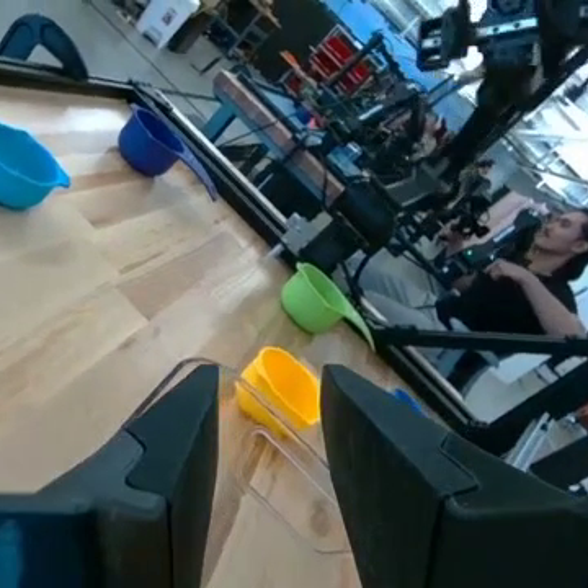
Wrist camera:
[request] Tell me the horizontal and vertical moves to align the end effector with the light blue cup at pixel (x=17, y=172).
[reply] left 6.2in / up 0.5in
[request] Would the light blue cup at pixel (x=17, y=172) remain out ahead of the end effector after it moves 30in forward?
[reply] no
